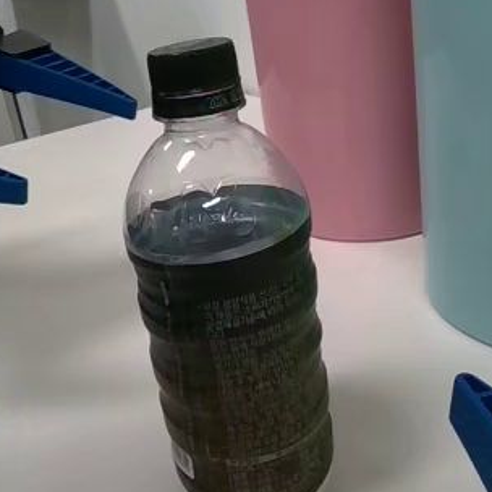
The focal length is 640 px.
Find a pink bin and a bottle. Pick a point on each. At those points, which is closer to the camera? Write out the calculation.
Pink bin: at (330, 18), depth ≈ 39.9 cm
Bottle: at (217, 238), depth ≈ 20.7 cm
Comparison: 20.7 < 39.9
Closer: bottle
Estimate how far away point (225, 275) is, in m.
0.208
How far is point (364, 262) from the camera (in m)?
0.437
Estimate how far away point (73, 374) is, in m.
0.365
